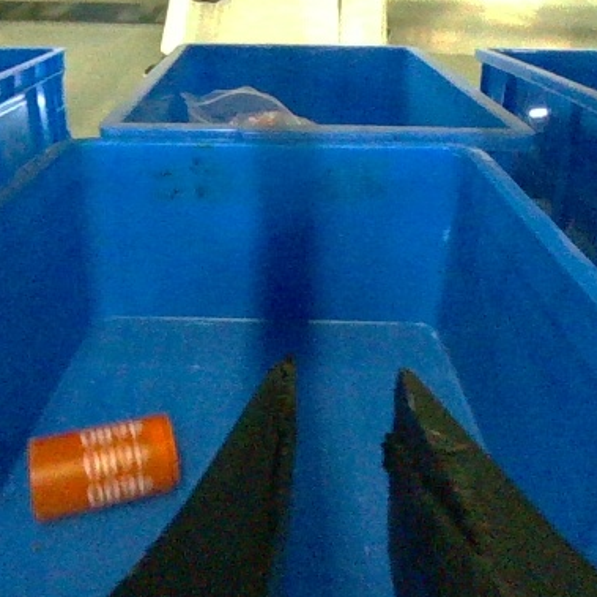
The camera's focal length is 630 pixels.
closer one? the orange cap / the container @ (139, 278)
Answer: the orange cap
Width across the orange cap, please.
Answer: 4.4cm
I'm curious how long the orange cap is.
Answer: 8.2cm
